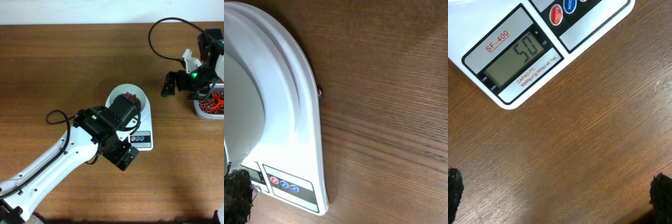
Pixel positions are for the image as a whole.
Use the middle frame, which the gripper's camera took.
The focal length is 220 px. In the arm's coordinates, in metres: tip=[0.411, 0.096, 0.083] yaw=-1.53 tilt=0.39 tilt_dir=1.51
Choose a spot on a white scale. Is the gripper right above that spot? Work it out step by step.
White scale: at (303, 137)
Going straight down, the gripper lands at: (402, 107)
Offset right in the picture ≈ -0.081 m
Offset up in the picture ≈ -0.034 m
Picture right, in the arm's axes = (cos(yaw), sin(yaw)) = (cos(-1.53), sin(-1.53)) = (0.041, -0.999)
Picture up, in the arm's axes = (-sin(yaw), cos(yaw)) = (0.999, 0.041)
Move = offset right × picture right + offset up × picture up = -0.081 × (0.041, -0.999) + (-0.034) × (0.999, 0.041) = (-0.037, 0.080) m
Goal = tip + move = (0.411, 0.096) + (-0.037, 0.080) = (0.374, 0.176) m
Length of the move = √((-0.037)² + 0.080²) = 0.088 m
Lined up (within 0.02 m)? 0.088 ≥ 0.02, so no
